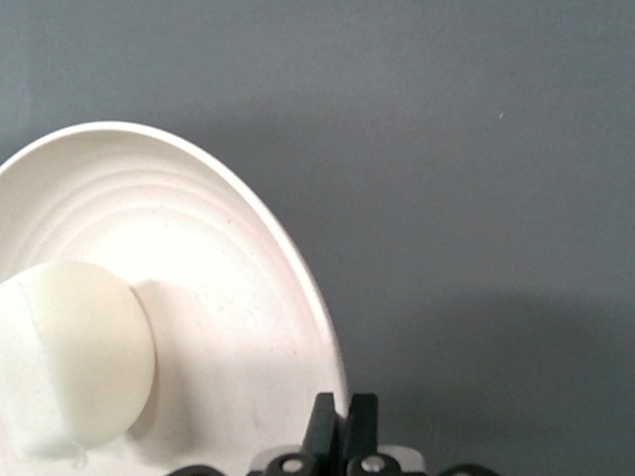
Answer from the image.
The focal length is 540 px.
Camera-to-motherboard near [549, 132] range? This photo doesn't show any motherboard.
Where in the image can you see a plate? [242, 284]
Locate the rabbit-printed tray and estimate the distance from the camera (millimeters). I don't see any rabbit-printed tray in this image.
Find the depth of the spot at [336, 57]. 405mm
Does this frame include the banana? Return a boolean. false
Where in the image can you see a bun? [64, 353]
